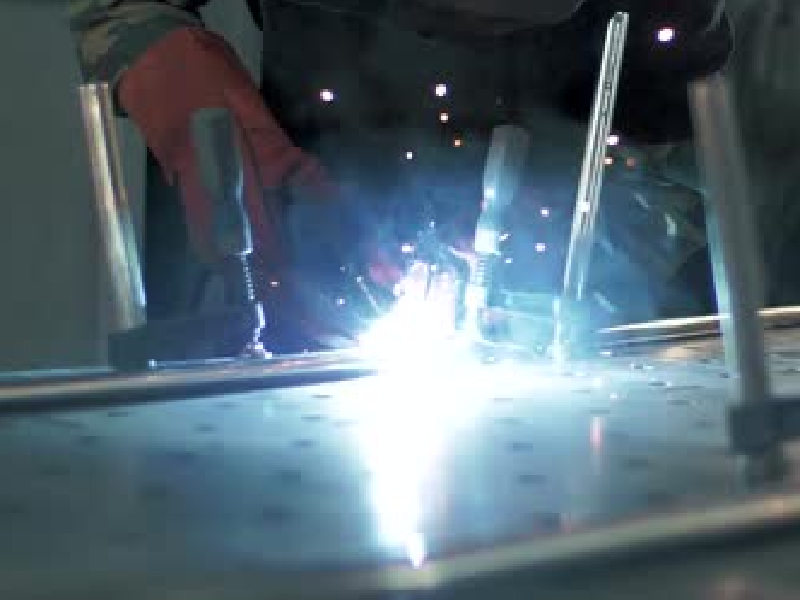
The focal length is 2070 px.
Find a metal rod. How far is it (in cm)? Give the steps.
Location: (731, 232)
Edges: (712, 75), (753, 403)
Size in pixels = √((753 − 712)² + (403 − 75)²) = 331 px
Real size ≈ 19.0 cm
Depth = focal length × real size / size in pixels = 2070 × 19.0 / 331 = 118.8 cm
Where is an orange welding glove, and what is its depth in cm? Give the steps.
Location: (263, 138)
Edges: (153, 46), (283, 259)
Size in pixels = √((283 − 153)² + (259 − 46)²) = 250 px
Real size ≈ 24.0 cm
Depth = focal length × real size / size in pixels = 2070 × 24.0 / 250 = 198.7 cm
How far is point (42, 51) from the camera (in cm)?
313.3
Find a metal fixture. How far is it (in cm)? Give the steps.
Location: (591, 186)
Edges: (562, 353), (620, 13)
Size in pixels = √((620 − 562)² + (353 − 13)²) = 345 px
Real size ≈ 27.0 cm
Depth = focal length × real size / size in pixels = 2070 × 27.0 / 345 = 162.0 cm
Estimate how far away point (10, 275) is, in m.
3.117
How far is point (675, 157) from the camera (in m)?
2.116
